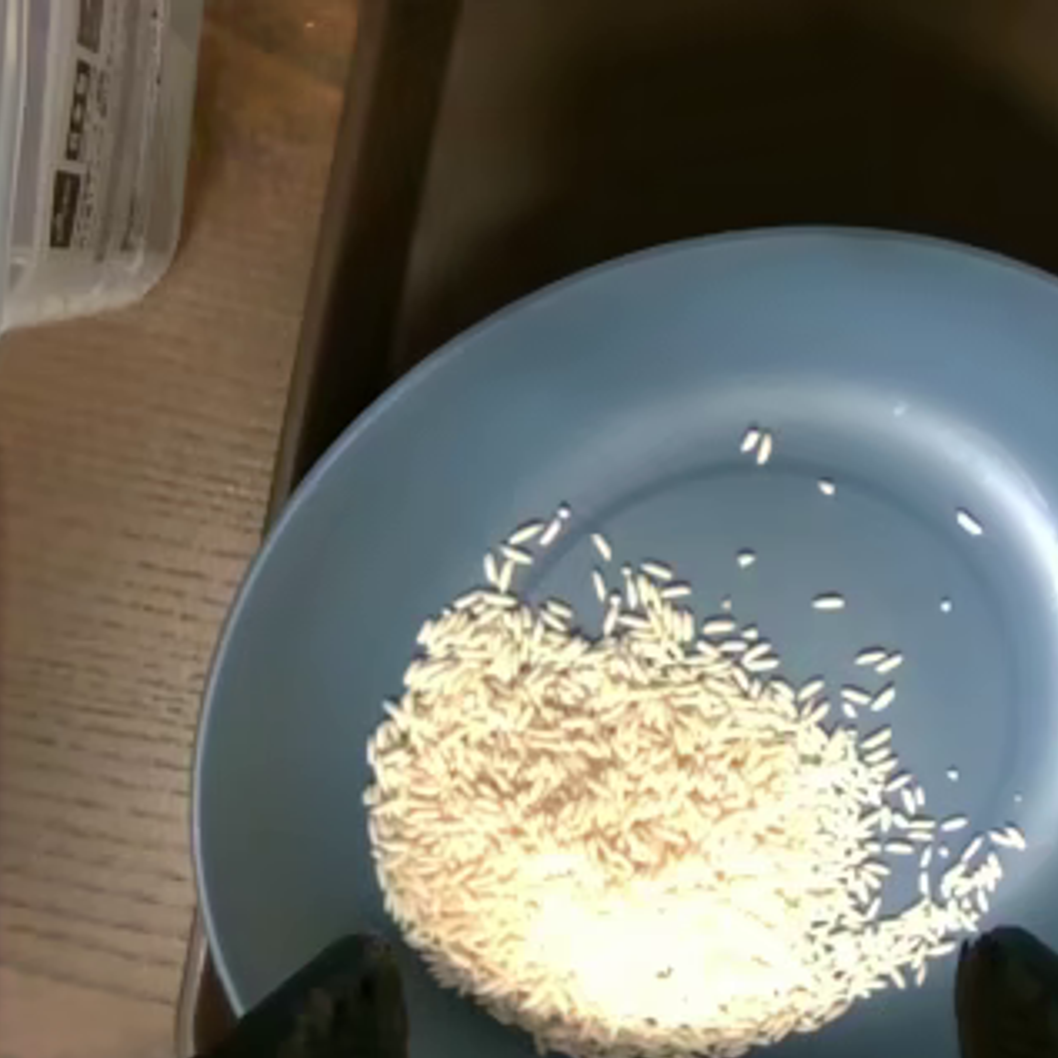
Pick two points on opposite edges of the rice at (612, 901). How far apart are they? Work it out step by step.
Actual span ≈ 9.2 cm
Edges: (524, 1028), (767, 681)
Span in pixels = sqrt((767 - 524)^2 + (1028 - 681)^2) = 424 px
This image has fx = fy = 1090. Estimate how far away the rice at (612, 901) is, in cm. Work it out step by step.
Depth = focal length * actual span / span in pixels = 1090 * 9.2 / 424 = 23.7 cm
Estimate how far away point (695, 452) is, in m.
0.211
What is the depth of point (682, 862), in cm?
22.9
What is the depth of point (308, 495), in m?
0.161
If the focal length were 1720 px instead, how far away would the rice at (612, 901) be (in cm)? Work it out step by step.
Depth = focal length * actual span / span in pixels = 1720 * 9.2 / 424 = 37.3 cm
